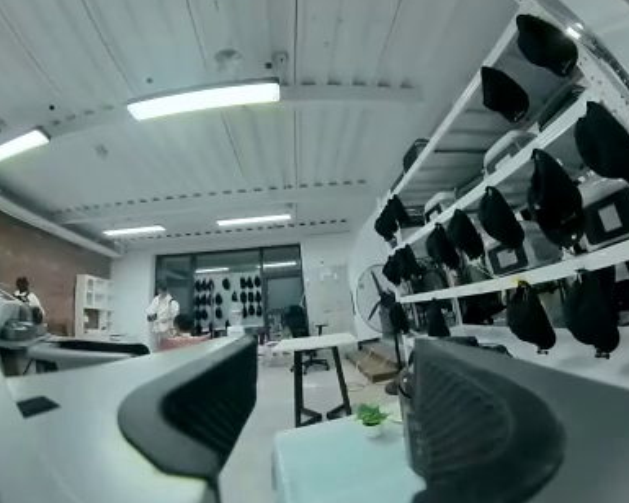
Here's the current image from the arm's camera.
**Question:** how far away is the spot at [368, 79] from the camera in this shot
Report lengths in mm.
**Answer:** Roughly 1873 millimetres

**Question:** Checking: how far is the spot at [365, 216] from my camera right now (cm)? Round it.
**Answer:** Roughly 508 centimetres

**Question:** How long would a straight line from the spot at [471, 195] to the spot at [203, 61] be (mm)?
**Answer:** Roughly 2099 millimetres

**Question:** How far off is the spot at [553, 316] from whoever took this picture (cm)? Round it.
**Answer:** Roughly 238 centimetres

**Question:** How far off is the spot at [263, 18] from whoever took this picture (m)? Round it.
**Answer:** Roughly 1.26 metres

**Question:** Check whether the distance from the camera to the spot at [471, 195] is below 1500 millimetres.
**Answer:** Yes

